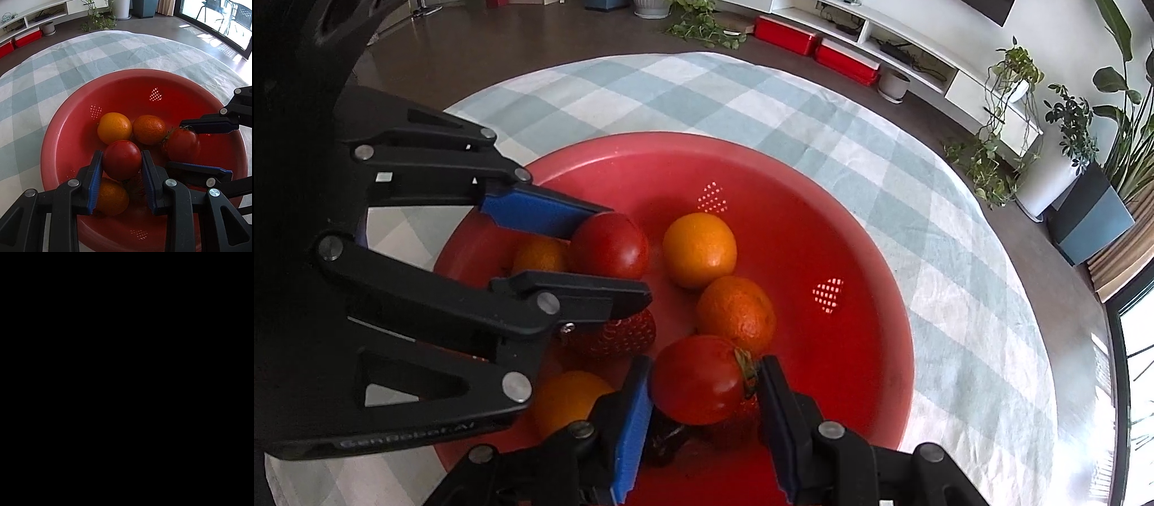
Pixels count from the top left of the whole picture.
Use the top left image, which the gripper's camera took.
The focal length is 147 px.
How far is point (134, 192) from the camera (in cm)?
11.9
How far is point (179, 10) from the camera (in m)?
1.873
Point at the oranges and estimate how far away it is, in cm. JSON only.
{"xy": [114, 127], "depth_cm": 15.3}
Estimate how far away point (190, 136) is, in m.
0.119
